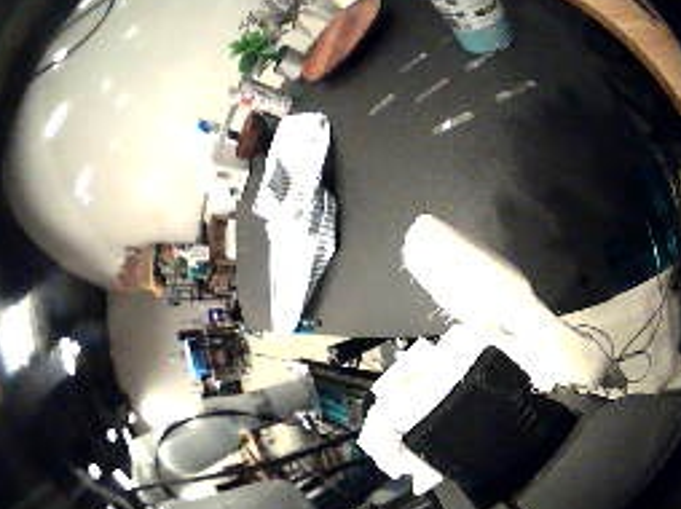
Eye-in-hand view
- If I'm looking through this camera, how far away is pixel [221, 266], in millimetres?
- The depth is 1493 millimetres.
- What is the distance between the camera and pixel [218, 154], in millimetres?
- Around 738 millimetres.
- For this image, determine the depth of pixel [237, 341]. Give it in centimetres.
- That's 416.7 centimetres.
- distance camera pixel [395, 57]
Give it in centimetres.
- Estimated at 22.8 centimetres.
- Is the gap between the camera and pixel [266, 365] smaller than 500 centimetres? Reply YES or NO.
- YES.
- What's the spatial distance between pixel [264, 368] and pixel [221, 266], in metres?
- Estimated: 2.298 metres.
